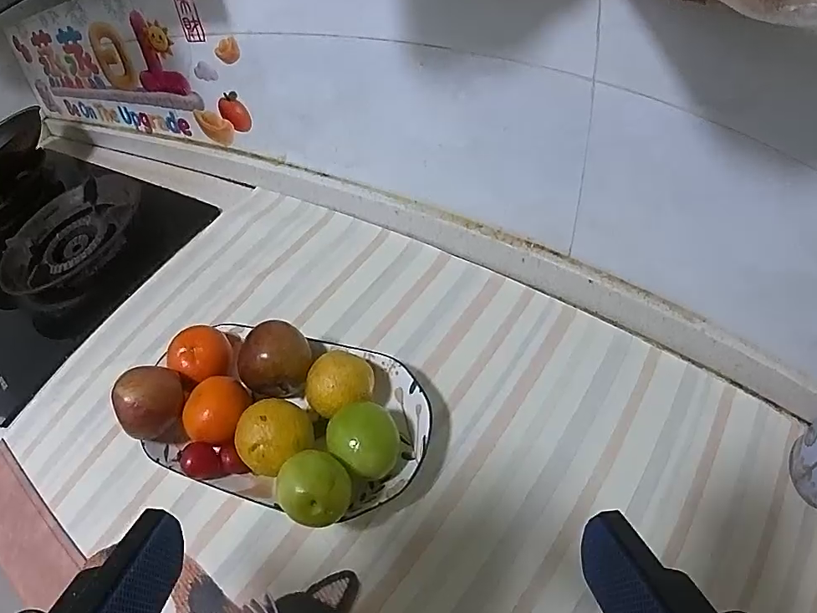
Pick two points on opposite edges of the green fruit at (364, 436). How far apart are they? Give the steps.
Actual size ~ 5.7 cm
Opposite edges: (336, 413), (396, 462)
Size in the image = sqrt((396 - 336)**2 + (462 - 413)**2) = 77 px
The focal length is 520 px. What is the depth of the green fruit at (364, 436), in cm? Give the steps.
Distance from the camera = focal length * actual size / size in the image = 520 * 5.7 / 77 = 38.5 cm
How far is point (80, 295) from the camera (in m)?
0.587
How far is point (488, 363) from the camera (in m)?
0.459
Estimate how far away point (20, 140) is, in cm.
68.6
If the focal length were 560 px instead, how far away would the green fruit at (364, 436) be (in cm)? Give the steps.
Distance from the camera = focal length * actual size / size in the image = 560 * 5.7 / 77 = 41.5 cm
